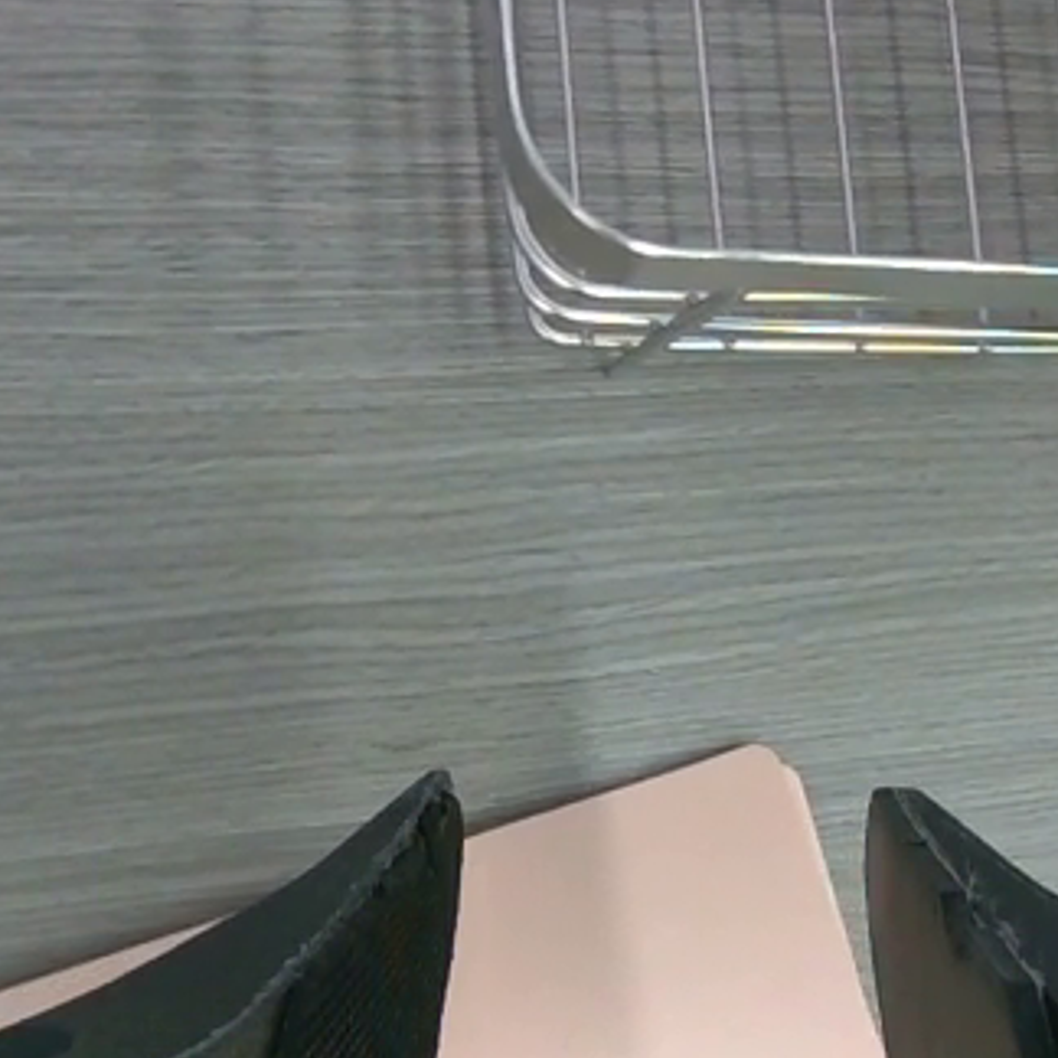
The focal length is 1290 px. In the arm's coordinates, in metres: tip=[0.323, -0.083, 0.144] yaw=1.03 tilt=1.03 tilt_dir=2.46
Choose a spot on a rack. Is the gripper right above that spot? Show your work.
Rack: pixel (824, 106)
Spot straight below the gripper: (545, 819)
Gap right in the image: about 0.064 m
Gap up in the image: about 0.167 m
Image right, in the arm's axes = (cos(yaw), sin(yaw)) = (cos(1.03), sin(1.03)) = (0.515, 0.857)
Image up, in the arm's axes = (-sin(yaw), cos(yaw)) = (-0.857, 0.515)
Move = gap right * image right + gap up * image up = 0.064 * (0.515, 0.857) + 0.167 * (-0.857, 0.515) = (-0.110, 0.141) m
Goal = tip + move = (0.323, -0.083) + (-0.110, 0.141) = (0.213, 0.058) m
Distance to move = sqrt((-0.110)^2 + 0.141^2) = 0.179 m
Lined up (within 0.02 m)? 0.179 >= 0.02, so no
